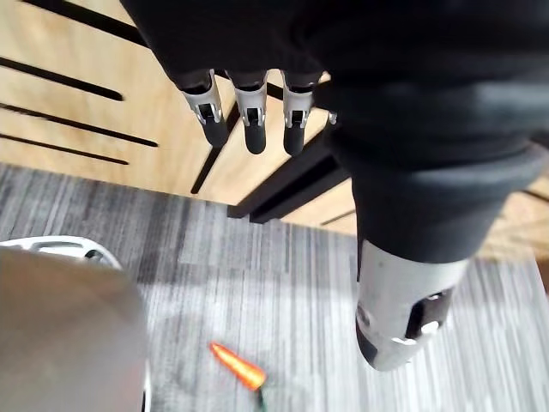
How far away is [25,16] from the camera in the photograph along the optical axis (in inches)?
8.02

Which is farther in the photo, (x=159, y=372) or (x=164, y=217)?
(x=164, y=217)

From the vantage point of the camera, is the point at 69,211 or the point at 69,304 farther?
the point at 69,211

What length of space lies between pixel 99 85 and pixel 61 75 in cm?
3.5

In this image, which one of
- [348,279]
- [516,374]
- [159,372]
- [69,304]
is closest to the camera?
[69,304]

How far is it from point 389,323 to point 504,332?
4.333 feet

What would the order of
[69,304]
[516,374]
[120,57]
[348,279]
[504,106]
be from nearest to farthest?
[504,106], [69,304], [120,57], [348,279], [516,374]

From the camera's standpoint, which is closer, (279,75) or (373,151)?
(373,151)

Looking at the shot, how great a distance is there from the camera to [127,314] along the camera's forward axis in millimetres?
202

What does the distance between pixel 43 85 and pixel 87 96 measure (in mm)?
41

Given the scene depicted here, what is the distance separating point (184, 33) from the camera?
0.071m

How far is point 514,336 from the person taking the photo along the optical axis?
41.01 inches

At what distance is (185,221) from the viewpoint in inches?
25.95

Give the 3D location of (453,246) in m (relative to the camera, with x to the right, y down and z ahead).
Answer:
(0.048, 0.009, 0.072)

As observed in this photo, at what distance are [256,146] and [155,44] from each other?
101 millimetres

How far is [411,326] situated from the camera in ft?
0.314

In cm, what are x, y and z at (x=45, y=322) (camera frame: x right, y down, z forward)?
(-11.6, 5.3, 12.7)

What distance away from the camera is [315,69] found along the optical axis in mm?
81

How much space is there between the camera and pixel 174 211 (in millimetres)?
653

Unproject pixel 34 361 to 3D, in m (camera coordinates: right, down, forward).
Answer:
(-0.109, 0.065, 0.113)

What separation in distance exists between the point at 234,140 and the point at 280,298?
0.489 m

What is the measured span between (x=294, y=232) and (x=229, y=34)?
73.7 centimetres

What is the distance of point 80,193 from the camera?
0.571 meters
